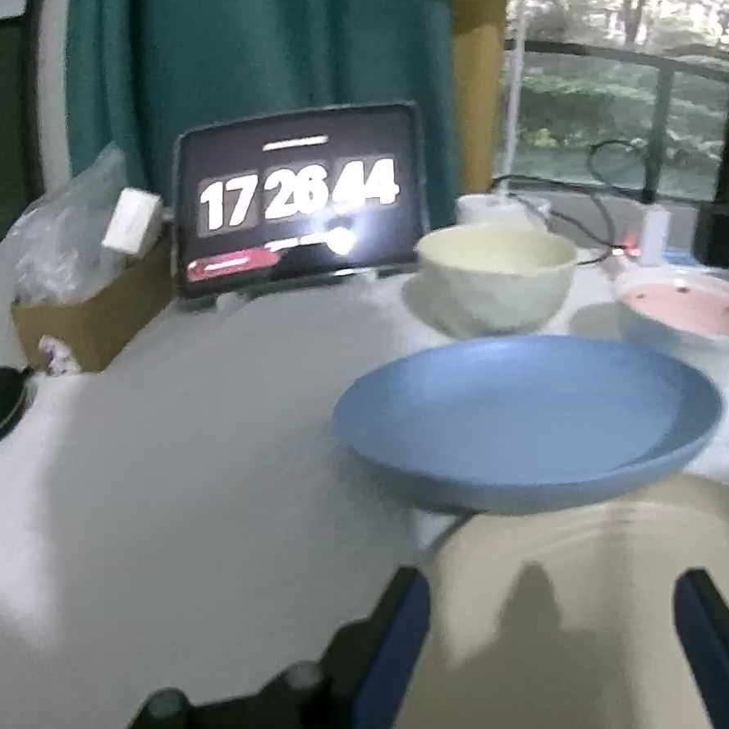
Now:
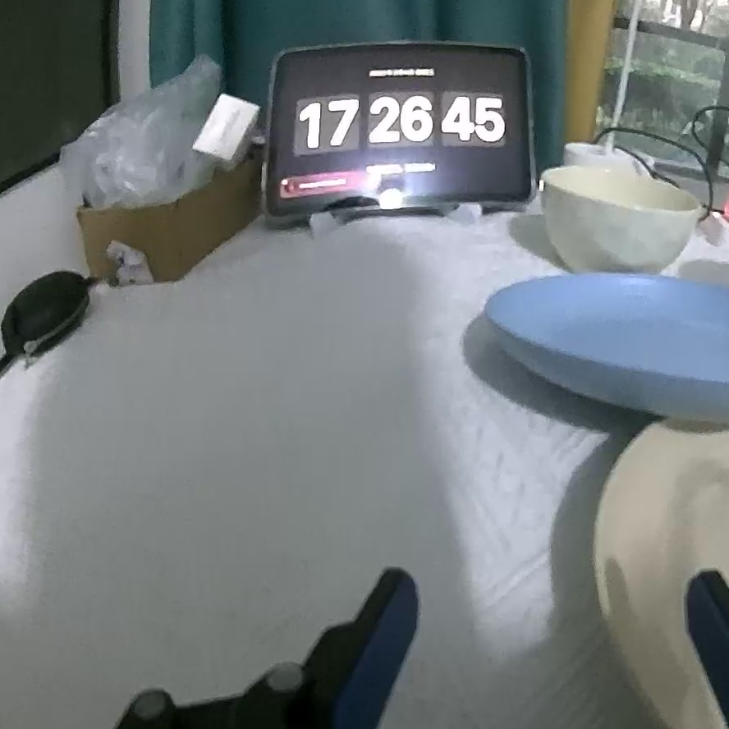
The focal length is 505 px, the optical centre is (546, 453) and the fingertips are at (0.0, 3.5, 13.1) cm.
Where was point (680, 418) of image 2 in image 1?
[503, 509]
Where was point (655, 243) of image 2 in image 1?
[525, 303]
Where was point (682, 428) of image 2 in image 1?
[511, 514]
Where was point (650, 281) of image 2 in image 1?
[518, 345]
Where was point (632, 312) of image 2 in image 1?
[485, 388]
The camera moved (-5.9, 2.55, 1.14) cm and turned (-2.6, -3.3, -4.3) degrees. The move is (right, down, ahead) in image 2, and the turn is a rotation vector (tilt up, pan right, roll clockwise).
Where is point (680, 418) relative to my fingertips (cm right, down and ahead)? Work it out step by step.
In image 1: (503, 509)
Lens distortion: small
Without the rotation = (503, 509) rotated by (2.6, 3.3, 4.3) degrees = (529, 484)
Shift in x = 529 - 680 = -151 px
Pixels from centre = 529 - 546 = -17 px
Depth = (focal length * move right - pixels from centre * move ahead) / shift = (505 * (-5.9) - (-17) * 1.14) / (-151) = (-2979.5 - (-19.38)) / (-151) = -2960.12 / (-151) = 19.6 cm
Right of the camera = (x - centre x) * depth / focal length = (680 - 546) * 19.6 / 505 = 5.2 cm
Down from the camera = (y - centre y) * depth / focal length = (418 - 453) * 19.6 / 505 = -1.4 cm
Offset = (right, down, depth) - fingertips = (5.2, -1.4, 19.6) - (0.0, 3.5, 13.1) = (5.2, -4.9, 6.5) cm
Between the fingers? no
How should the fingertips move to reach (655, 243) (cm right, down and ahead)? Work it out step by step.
In image 1: (525, 303)
Lens distortion: too large to triangulate
Depth by eye ~ 31.3 cm
Right of the camera ~ 7.3 cm
Down from the camera ~ -14.1 cm
Offset = (right, down, depth) - fingertips = (7.3, -14.1, 31.3) - (0.0, 3.5, 13.1) = (7.3, -17.6, 18.2) cm
Between the fingers? no
